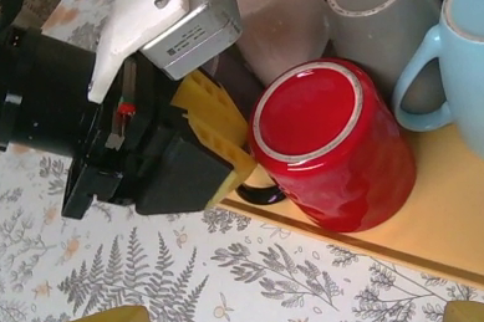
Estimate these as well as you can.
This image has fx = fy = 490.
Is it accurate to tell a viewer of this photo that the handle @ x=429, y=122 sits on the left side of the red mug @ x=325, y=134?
No
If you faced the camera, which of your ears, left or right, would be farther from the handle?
Right
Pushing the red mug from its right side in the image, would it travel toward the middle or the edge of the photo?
The middle
